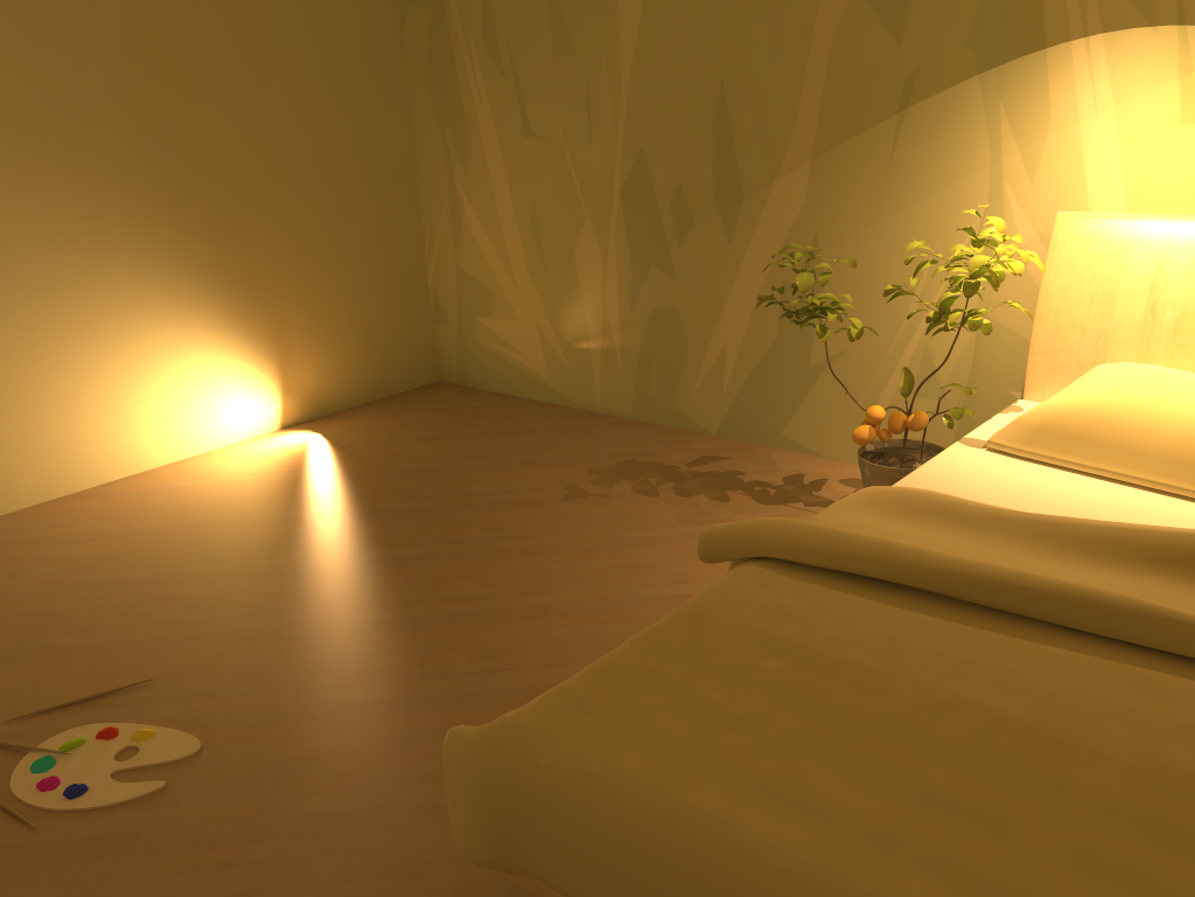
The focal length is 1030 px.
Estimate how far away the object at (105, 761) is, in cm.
216.8
